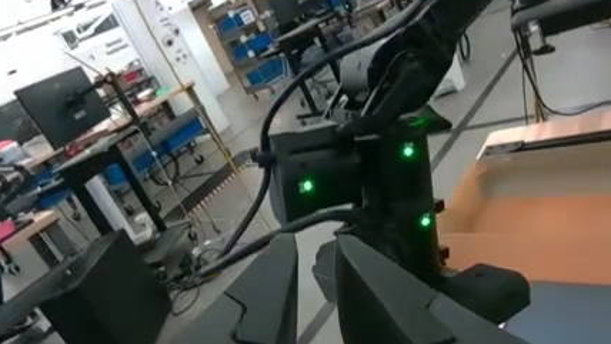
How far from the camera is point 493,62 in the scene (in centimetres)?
400.6

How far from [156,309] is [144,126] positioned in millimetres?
1323

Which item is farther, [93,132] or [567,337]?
[93,132]

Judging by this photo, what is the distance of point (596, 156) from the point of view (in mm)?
614

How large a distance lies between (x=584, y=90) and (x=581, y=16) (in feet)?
6.936

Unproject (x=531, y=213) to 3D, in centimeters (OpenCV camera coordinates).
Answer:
(29.2, 5.4, 62.0)

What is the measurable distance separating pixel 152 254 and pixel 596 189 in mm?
3081

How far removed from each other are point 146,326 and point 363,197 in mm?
2405

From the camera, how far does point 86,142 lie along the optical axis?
3260 mm

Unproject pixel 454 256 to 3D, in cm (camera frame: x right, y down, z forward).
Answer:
(17.2, 9.8, 55.1)

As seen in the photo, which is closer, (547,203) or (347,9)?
(547,203)

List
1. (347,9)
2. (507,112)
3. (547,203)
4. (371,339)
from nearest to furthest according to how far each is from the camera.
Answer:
(371,339), (547,203), (507,112), (347,9)

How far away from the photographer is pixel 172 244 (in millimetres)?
3279

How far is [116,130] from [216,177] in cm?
146.5

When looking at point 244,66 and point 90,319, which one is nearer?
point 90,319

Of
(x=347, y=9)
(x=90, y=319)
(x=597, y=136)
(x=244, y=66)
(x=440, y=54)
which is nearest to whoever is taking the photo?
(x=440, y=54)

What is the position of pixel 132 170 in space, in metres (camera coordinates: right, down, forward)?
(-1.295, -0.011, 3.361)

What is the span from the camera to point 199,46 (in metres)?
5.815

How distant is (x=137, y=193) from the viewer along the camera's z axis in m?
3.417

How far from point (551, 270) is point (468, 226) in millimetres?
146

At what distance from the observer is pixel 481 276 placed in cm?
33.1

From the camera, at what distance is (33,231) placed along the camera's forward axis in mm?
2361

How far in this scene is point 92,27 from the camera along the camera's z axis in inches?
203.51
